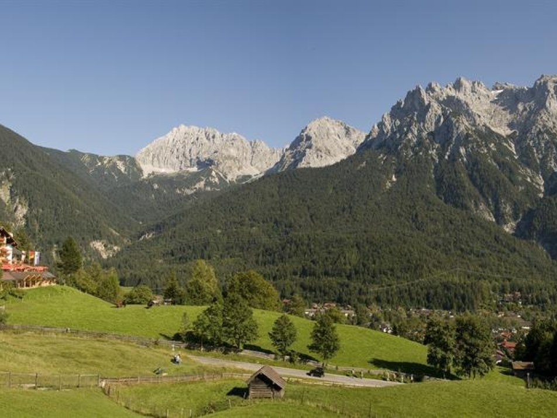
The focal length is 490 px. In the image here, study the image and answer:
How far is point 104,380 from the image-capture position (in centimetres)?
5562

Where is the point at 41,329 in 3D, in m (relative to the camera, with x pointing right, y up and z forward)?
(-38.08, -19.30, 79.38)

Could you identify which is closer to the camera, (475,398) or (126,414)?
(126,414)

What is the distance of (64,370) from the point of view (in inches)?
2281

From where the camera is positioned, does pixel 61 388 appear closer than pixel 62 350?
Yes

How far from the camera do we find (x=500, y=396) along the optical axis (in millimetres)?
57688

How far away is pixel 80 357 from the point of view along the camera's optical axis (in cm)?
6391

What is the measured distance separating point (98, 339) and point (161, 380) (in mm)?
22439

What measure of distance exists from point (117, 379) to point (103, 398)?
276 inches

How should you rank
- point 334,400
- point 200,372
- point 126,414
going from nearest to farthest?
point 126,414 < point 334,400 < point 200,372

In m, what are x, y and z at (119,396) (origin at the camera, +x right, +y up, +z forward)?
(-16.80, -19.75, 52.09)

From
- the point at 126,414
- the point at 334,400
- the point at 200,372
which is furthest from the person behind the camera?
the point at 200,372

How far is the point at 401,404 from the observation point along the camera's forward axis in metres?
54.3

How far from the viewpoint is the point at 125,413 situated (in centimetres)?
4703

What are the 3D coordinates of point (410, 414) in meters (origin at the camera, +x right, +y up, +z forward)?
(13.71, -21.32, 51.41)

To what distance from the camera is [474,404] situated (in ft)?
180

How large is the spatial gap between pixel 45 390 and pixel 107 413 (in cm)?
784

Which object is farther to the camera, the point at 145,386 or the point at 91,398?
the point at 145,386

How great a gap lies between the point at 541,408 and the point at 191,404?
125 feet

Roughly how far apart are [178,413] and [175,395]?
18.4 ft

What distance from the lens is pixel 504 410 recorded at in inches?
2099

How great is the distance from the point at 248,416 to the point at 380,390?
72.8ft

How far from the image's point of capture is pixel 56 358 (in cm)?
6212
